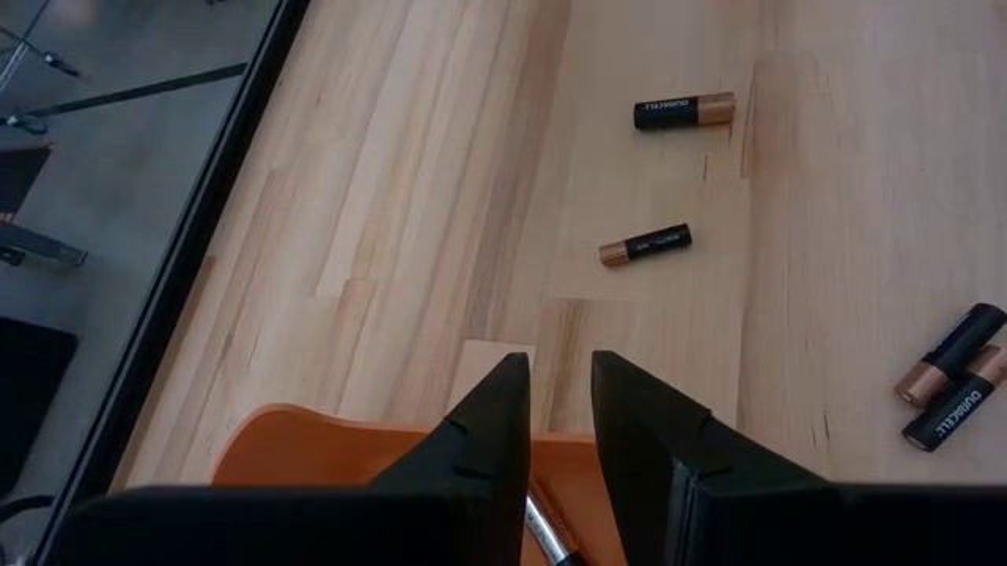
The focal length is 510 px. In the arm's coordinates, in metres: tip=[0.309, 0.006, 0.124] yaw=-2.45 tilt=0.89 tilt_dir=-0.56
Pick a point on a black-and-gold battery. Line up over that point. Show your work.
Black-and-gold battery: at (689, 110)
Where the gripper would land: (642, 460)
Error right in the picture ≈ 0.047 m
Error up in the picture ≈ 0.161 m
Picture right, in the arm's axes = (cos(yaw), sin(yaw)) = (cos(-2.45), sin(-2.45)) = (-0.770, -0.638)
Picture up, in the arm's axes = (-sin(yaw), cos(yaw)) = (0.638, -0.770)
Move = error right * picture right + error up * picture up = 0.047 * (-0.770, -0.638) + 0.161 * (0.638, -0.770) = (0.067, -0.154) m
Target = tip + move = (0.309, 0.006) + (0.067, -0.154) = (0.376, -0.148) m
Distance to move = sqrt(0.067^2 + (-0.154)^2) = 0.168 m
Lined up before the move (within 0.02 m)? 0.168 >= 0.02, so no
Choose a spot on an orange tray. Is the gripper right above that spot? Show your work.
Orange tray: at (295, 447)
Where the gripper would land: (642, 460)
Error right in the picture ≈ -0.138 m
Error up in the picture ≈ 0.006 m
Picture right, in the arm's axes = (cos(yaw), sin(yaw)) = (cos(-2.45), sin(-2.45)) = (-0.770, -0.638)
Picture up, in the arm's axes = (-sin(yaw), cos(yaw)) = (0.638, -0.770)
Move = error right * picture right + error up * picture up = -0.138 * (-0.770, -0.638) + 0.006 * (0.638, -0.770) = (0.110, 0.083) m
Target = tip + move = (0.309, 0.006) + (0.110, 0.083) = (0.419, 0.089) m
Distance to move = sqrt(0.110^2 + 0.083^2) = 0.138 m
Lined up (within 0.02 m)? 0.138 >= 0.02, so no
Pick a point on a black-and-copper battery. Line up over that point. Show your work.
Black-and-copper battery: at (946, 360)
Where the gripper would land: (642, 460)
Error right in the picture ≈ 0.111 m
Error up in the picture ≈ 0.025 m
Picture right, in the arm's axes = (cos(yaw), sin(yaw)) = (cos(-2.45), sin(-2.45)) = (-0.770, -0.638)
Picture up, in the arm's axes = (-sin(yaw), cos(yaw)) = (0.638, -0.770)
Move = error right * picture right + error up * picture up = 0.111 * (-0.770, -0.638) + 0.025 * (0.638, -0.770) = (-0.070, -0.090) m
Target = tip + move = (0.309, 0.006) + (-0.070, -0.090) = (0.239, -0.084) m
Distance to move = sqrt((-0.070)^2 + (-0.090)^2) = 0.114 m
Lined up before the move (within 0.02 m)? 0.114 >= 0.02, so no
